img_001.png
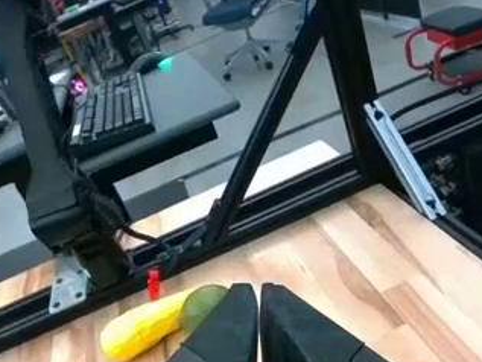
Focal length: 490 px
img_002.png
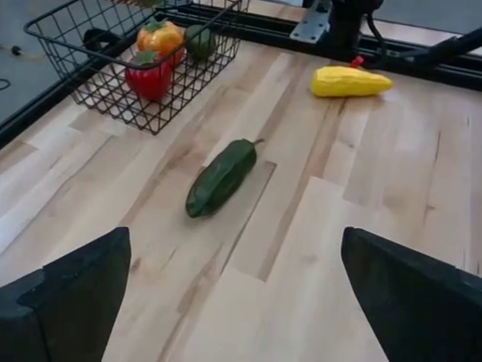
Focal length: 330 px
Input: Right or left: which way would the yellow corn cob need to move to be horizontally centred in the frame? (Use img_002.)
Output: left
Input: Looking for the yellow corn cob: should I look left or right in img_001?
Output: left
